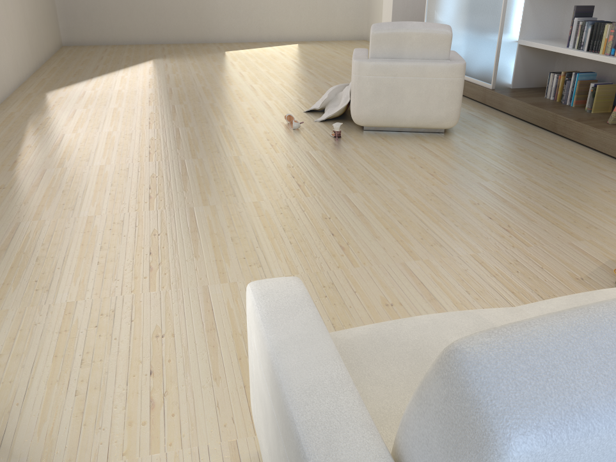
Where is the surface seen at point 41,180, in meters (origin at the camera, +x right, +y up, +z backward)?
(-1.68, 0.32, -3.60)

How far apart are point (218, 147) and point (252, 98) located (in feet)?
5.76

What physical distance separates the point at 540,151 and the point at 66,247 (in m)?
3.35

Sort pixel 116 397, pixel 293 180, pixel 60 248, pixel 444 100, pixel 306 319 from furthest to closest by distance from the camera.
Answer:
pixel 444 100 → pixel 293 180 → pixel 60 248 → pixel 116 397 → pixel 306 319

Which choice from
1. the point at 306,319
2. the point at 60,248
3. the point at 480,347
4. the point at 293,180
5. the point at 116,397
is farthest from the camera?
the point at 293,180

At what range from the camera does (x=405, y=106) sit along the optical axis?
453 cm

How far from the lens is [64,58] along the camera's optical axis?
8.29m

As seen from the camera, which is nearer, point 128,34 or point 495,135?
point 495,135

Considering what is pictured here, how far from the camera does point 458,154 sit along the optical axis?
13.6 ft

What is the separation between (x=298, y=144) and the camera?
4.35m

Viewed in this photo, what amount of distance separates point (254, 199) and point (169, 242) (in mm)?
686

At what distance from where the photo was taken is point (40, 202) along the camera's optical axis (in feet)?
10.7

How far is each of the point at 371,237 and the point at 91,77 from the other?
17.6ft

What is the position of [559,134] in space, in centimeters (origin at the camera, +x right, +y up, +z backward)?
(206, 80, -464)

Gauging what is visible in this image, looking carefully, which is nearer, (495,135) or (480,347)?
(480,347)

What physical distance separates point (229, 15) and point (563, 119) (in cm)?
706

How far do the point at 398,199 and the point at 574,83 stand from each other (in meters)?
2.57

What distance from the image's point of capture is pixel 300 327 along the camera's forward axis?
45.1 inches

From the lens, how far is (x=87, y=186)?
11.5 feet

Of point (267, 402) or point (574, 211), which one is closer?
point (267, 402)

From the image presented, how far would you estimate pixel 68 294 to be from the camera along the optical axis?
2353mm

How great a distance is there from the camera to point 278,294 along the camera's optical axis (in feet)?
4.17

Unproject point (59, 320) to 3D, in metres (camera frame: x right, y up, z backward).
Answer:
(-0.95, -0.34, -2.18)
